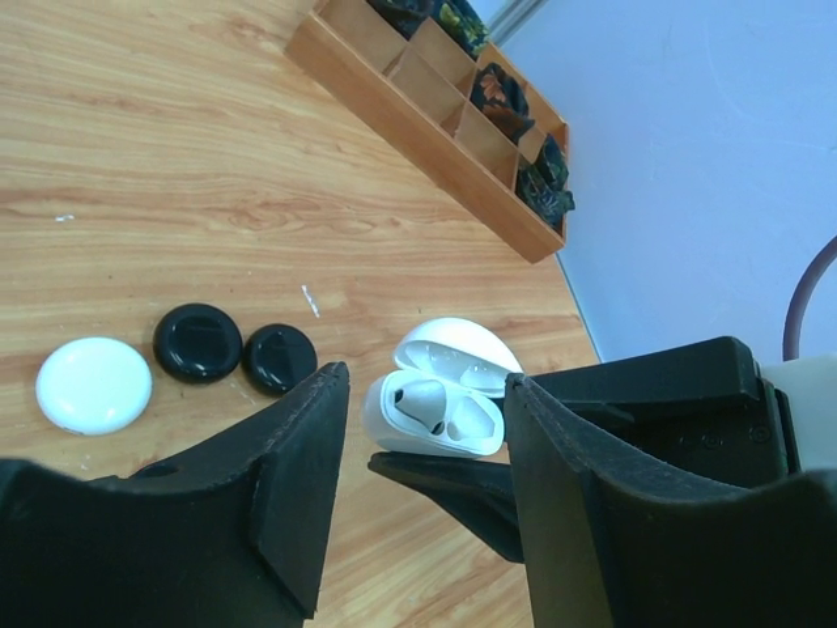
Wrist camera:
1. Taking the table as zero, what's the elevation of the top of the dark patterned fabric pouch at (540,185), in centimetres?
8.6
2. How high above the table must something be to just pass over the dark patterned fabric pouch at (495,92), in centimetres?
7.6
